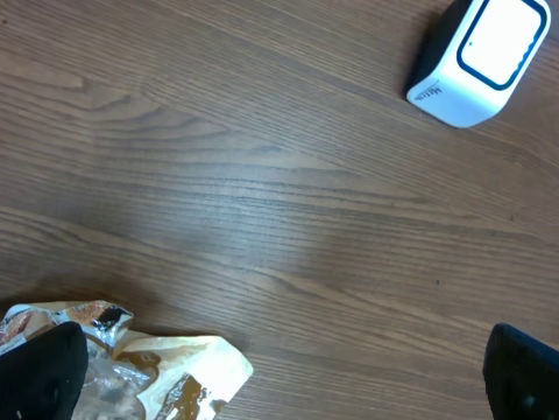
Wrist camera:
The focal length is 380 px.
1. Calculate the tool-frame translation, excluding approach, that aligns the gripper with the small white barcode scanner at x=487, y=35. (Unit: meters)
0.199 to the right / 0.065 up
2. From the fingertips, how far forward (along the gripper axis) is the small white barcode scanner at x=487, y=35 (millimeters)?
331
